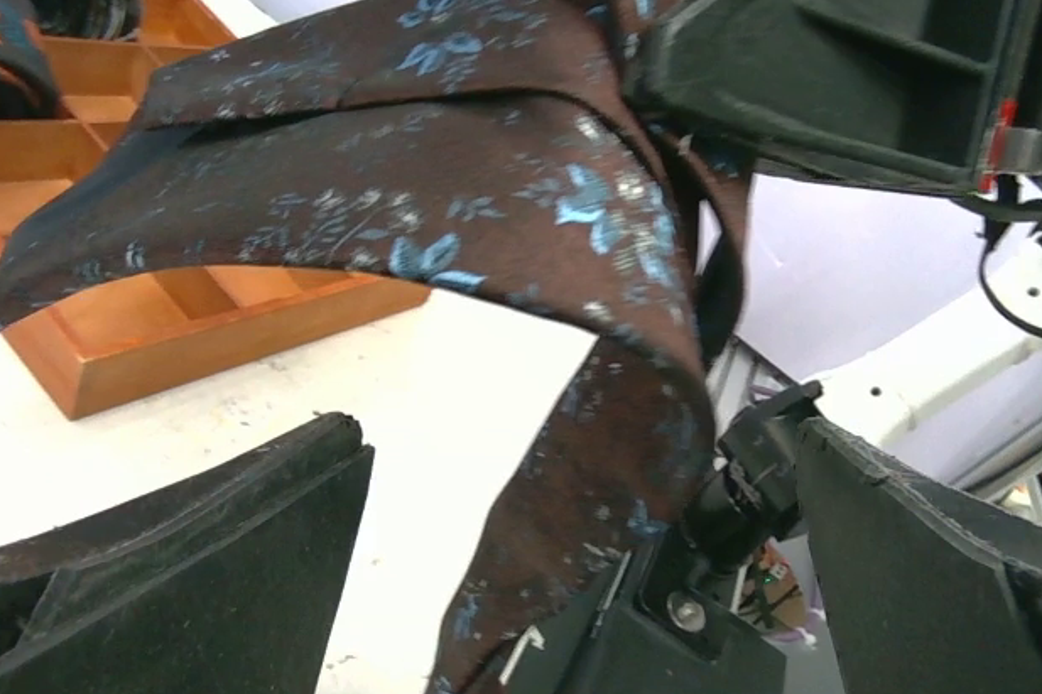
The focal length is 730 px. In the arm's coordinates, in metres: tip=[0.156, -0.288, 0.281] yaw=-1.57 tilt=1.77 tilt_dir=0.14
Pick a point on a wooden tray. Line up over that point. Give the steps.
Wooden tray: at (92, 362)
Going straight down, the gripper lands at: (577, 429)
Error right in the image ≈ -0.145 m
Error up in the image ≈ 0.160 m
Image right, in the arm's axes = (cos(yaw), sin(yaw)) = (cos(-1.57), sin(-1.57)) = (0.001, -1.000)
Image up, in the arm's axes = (-sin(yaw), cos(yaw)) = (1.000, 0.001)
Move = error right * image right + error up * image up = -0.145 * (0.001, -1.000) + 0.160 * (1.000, 0.001) = (0.160, 0.145) m
Goal = tip + move = (0.156, -0.288) + (0.160, 0.145) = (0.316, -0.143) m
Length of the move = sqrt(0.160^2 + 0.145^2) = 0.216 m
Lined up before moving (within 0.02 m)? 0.216 >= 0.02, so no
